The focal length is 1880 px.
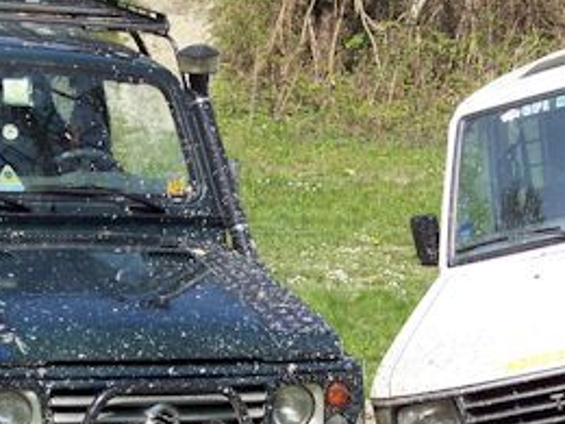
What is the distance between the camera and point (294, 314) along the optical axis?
6258 mm

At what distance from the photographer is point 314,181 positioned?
20532mm

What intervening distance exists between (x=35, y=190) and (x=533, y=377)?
2.01m

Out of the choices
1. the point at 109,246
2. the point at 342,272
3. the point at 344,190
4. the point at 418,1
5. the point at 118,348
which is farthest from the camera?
the point at 418,1

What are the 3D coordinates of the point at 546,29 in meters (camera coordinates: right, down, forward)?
(3.98, -2.75, 28.33)

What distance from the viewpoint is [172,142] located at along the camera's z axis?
7.42 meters

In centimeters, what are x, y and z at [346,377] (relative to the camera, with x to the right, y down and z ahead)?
(21, 54, 611)

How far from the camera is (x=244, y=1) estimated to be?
27941 millimetres

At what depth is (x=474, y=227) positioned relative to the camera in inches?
298

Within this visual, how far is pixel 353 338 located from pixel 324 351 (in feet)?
18.4

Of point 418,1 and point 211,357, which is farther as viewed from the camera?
point 418,1

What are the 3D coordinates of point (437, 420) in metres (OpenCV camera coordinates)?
(0.53, 0.71, 6.33)

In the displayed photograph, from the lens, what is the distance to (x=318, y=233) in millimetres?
16890

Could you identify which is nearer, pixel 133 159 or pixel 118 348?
pixel 118 348

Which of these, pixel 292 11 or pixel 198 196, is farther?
pixel 292 11

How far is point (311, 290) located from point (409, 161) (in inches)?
333

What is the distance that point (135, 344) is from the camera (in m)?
5.80

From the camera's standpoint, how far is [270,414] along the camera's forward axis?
235 inches

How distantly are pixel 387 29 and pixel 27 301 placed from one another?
2064 centimetres

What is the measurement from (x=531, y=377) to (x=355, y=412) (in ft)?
1.93

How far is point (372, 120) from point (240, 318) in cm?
1879

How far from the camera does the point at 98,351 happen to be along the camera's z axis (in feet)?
18.8

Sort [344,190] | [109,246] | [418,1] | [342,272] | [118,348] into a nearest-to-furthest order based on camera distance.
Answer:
[118,348] < [109,246] < [342,272] < [344,190] < [418,1]
